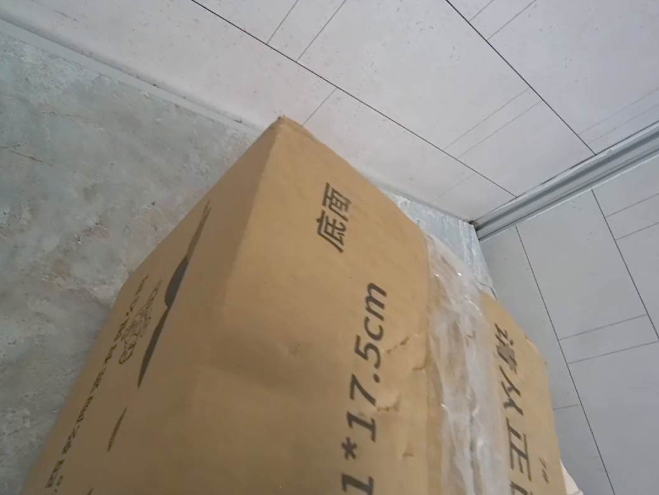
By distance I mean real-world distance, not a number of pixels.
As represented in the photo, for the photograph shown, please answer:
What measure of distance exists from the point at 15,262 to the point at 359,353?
0.756 feet

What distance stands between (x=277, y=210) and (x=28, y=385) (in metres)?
0.194

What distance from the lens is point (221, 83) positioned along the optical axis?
43.6 centimetres

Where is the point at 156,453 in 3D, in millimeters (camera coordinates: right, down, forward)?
(-42, 47, 95)

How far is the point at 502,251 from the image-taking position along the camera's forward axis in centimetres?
82.7

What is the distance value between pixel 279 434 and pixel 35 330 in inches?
8.21

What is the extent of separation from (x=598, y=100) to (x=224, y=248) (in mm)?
629

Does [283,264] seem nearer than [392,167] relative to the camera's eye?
Yes

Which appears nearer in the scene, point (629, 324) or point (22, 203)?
point (22, 203)

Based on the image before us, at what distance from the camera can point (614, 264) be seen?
70.5 cm

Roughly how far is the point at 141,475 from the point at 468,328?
0.162m

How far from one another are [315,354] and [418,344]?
5.8 cm

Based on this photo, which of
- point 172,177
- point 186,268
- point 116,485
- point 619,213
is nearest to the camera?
point 116,485

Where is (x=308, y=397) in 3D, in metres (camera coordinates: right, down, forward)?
(-0.007, 0.041, 0.121)

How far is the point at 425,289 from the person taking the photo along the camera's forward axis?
7.57 inches

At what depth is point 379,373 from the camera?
147 millimetres

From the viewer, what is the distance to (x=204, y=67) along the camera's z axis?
1.366 feet

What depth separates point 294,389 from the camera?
118 millimetres

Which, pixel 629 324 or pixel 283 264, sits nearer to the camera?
pixel 283 264

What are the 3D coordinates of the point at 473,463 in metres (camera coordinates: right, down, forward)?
(0.055, 0.079, 0.166)

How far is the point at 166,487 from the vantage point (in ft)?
0.278

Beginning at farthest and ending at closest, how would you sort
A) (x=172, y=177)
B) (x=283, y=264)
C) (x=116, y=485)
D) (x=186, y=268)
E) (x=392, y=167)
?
1. (x=392, y=167)
2. (x=172, y=177)
3. (x=186, y=268)
4. (x=283, y=264)
5. (x=116, y=485)

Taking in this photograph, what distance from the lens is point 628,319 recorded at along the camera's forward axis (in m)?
0.679
